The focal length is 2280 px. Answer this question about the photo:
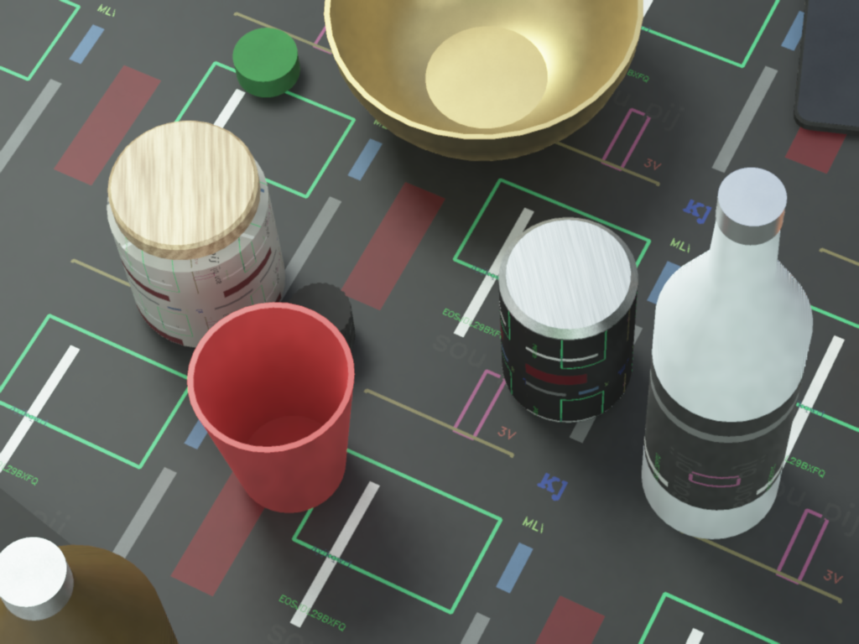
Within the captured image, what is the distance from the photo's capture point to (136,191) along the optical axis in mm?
1236

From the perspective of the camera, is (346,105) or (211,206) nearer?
(211,206)

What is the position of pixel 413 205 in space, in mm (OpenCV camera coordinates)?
(-9, -69, 1358)

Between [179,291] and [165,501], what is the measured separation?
12.0cm

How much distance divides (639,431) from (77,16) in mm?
451

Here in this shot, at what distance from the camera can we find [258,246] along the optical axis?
4.114 feet

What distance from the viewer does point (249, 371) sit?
49.05 inches

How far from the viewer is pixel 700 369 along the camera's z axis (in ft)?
3.556

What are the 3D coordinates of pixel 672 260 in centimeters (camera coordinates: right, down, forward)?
(14.2, -3.6, 133.3)

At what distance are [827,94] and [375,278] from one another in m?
0.296

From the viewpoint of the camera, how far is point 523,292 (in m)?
1.202

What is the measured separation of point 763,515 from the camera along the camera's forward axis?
4.104 ft

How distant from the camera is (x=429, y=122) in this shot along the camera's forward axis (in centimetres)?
137.6

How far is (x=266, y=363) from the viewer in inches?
49.08

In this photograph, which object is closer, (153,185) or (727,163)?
(153,185)

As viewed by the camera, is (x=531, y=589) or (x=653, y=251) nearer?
(x=531, y=589)

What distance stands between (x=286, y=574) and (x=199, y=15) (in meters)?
0.382
